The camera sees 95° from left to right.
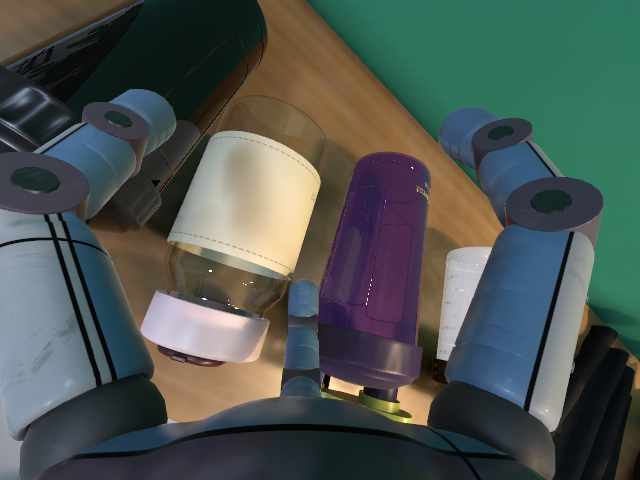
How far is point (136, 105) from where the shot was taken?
0.092m

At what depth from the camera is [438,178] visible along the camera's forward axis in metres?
0.351

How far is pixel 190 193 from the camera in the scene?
17.4 cm

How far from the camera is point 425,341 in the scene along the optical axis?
1.041ft

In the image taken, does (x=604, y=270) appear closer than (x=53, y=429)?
No

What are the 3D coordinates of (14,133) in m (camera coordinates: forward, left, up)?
(0.110, 0.115, 0.040)

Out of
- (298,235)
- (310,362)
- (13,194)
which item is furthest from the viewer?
(298,235)

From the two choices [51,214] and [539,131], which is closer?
[51,214]

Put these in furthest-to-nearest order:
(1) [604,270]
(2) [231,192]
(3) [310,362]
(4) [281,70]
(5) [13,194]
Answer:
(1) [604,270]
(4) [281,70]
(2) [231,192]
(3) [310,362]
(5) [13,194]

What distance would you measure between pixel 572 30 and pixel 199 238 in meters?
0.299

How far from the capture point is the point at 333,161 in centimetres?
28.6

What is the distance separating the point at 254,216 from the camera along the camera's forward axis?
0.163m

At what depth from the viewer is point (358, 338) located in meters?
0.185

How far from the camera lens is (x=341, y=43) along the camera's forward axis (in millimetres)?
304

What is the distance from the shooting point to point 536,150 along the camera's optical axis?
0.080m

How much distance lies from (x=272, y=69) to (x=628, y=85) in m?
0.286

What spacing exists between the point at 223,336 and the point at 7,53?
0.224 metres

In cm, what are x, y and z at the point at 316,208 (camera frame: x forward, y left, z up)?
(27.3, 0.3, 2.9)

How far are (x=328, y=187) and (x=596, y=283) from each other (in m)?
0.445

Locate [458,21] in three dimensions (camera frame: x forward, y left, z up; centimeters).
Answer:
(24.5, -11.6, 18.3)

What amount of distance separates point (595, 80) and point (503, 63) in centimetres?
6.9

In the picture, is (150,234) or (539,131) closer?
(150,234)

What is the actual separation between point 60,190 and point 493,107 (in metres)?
0.345
